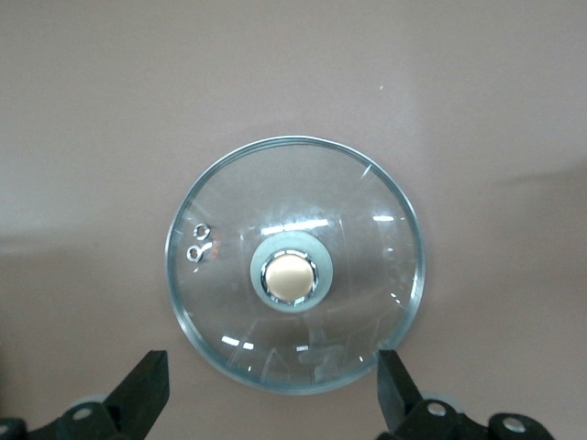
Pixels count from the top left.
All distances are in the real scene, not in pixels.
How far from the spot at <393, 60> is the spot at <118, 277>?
32.8 centimetres.
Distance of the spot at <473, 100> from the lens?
32.6 centimetres.
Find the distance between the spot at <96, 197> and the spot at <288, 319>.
21.4 centimetres.
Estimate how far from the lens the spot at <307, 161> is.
32.9 centimetres.
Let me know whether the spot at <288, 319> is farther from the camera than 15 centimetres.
Yep.
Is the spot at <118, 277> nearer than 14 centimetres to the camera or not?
Nope.
